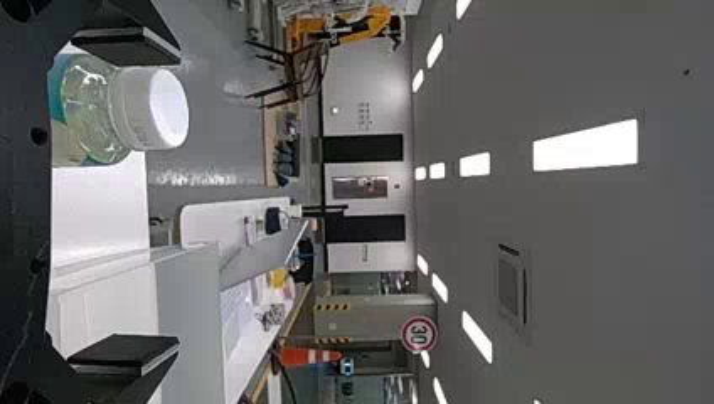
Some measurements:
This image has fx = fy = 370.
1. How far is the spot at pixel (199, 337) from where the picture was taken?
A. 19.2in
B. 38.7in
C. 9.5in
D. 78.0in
A. 19.2in
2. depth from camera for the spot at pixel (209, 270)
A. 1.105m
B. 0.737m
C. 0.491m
C. 0.491m
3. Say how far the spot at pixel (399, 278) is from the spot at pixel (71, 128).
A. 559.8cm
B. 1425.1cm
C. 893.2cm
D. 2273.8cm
C. 893.2cm
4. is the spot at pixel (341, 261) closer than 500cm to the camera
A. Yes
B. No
B. No
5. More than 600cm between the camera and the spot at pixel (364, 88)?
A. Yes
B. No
A. Yes
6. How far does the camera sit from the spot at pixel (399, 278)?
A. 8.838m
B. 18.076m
A. 8.838m
